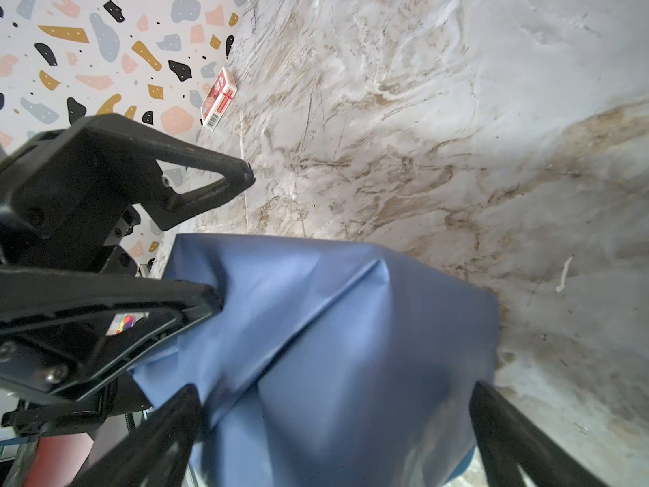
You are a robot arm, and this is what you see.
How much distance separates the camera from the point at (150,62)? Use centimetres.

54 cm

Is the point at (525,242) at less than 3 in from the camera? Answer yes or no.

no

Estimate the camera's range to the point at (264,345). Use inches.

3 in

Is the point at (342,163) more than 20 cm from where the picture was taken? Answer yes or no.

yes

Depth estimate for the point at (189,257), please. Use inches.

5 in

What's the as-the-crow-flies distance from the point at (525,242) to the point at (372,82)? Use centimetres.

19 cm

